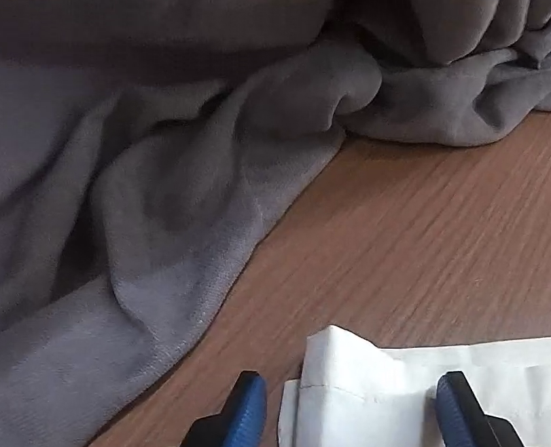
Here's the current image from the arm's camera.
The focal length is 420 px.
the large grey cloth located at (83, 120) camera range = 15.8 centimetres
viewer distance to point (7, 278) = 14.3 centimetres
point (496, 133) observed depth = 20.1 centimetres
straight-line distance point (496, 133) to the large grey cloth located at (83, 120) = 20.1 centimetres
